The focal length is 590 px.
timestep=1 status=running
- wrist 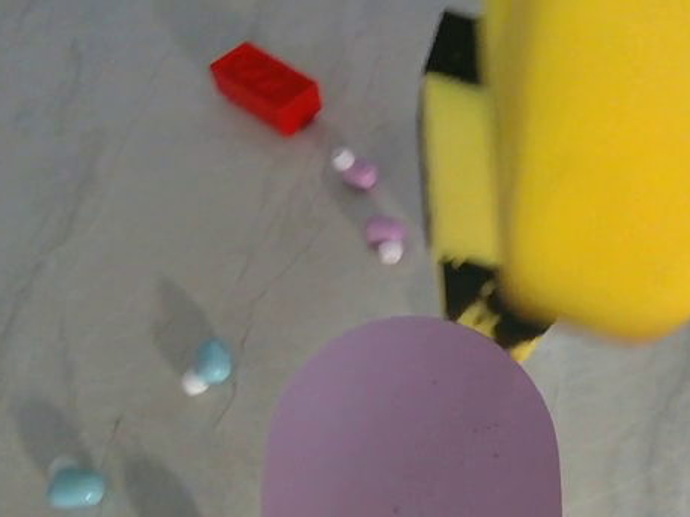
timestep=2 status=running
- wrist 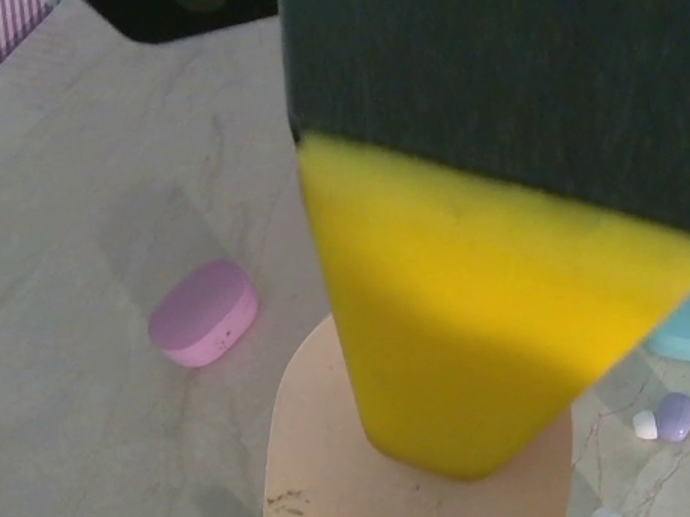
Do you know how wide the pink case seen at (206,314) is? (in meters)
It measures about 0.058 m.

